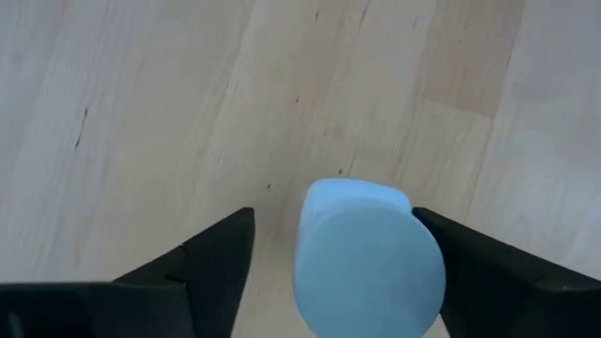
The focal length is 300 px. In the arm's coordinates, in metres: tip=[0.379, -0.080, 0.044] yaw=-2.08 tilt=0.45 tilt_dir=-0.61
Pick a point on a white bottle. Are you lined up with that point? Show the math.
White bottle: pixel (370, 266)
Spot straight below the gripper: (331, 224)
Offset right in the image ≈ 0.004 m
Offset up in the image ≈ -0.007 m
Image right, in the arm's axes = (cos(yaw), sin(yaw)) = (cos(-2.08), sin(-2.08)) = (-0.487, -0.873)
Image up, in the arm's axes = (-sin(yaw), cos(yaw)) = (0.873, -0.487)
Move = offset right · image right + offset up · image up = 0.004 · (-0.487, -0.873) + (-0.007) · (0.873, -0.487) = (-0.008, 0.000) m
Target = tip + move = (0.379, -0.080) + (-0.008, 0.000) = (0.371, -0.080) m
Length of the move = √((-0.008)² + 0.000²) = 0.008 m
Lined up (within 0.02 m)? 0.008 < 0.02, so yes
